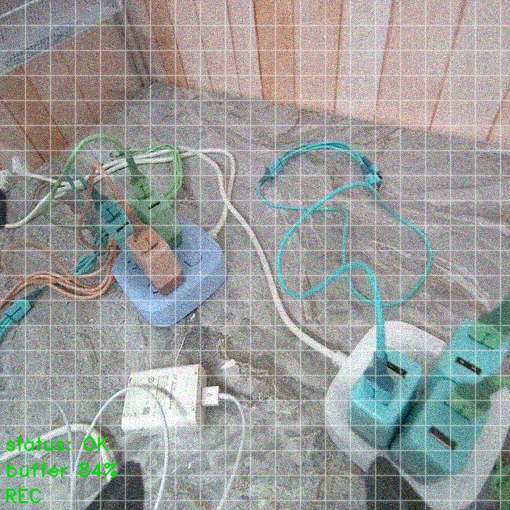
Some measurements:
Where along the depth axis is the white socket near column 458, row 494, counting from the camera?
18.5 cm

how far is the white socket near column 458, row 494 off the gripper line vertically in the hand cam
9.2 cm down

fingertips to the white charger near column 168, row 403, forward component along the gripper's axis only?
12.7 cm

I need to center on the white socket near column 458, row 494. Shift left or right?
right

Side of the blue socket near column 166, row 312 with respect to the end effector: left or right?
left

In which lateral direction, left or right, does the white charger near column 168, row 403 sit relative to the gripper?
left

